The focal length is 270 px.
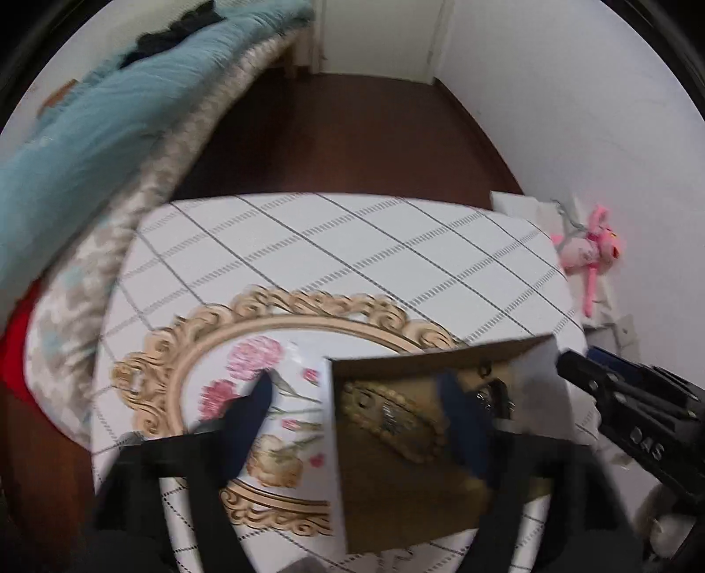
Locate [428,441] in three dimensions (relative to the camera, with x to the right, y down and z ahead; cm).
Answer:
(6.0, 11.5, 19.2)

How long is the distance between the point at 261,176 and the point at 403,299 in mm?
917

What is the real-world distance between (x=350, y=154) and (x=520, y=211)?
71.1 cm

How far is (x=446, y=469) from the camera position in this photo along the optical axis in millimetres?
184

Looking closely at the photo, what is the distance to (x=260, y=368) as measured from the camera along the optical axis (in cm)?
20.9

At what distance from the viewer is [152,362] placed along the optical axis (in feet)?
0.646

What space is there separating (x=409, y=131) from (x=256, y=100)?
940 millimetres

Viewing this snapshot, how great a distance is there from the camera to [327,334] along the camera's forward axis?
22.7cm

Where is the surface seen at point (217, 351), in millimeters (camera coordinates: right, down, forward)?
(-119, 45, 210)

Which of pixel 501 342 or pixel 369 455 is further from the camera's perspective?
pixel 369 455

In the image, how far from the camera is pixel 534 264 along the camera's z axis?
287 millimetres

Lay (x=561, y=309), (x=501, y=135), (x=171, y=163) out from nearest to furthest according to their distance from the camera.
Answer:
(x=561, y=309)
(x=171, y=163)
(x=501, y=135)

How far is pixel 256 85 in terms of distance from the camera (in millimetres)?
1338

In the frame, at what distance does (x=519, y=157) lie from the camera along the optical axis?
2.962ft

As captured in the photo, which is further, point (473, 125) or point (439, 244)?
point (473, 125)

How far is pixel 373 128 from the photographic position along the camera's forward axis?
44.78 inches

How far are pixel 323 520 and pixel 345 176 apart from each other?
3.358 feet
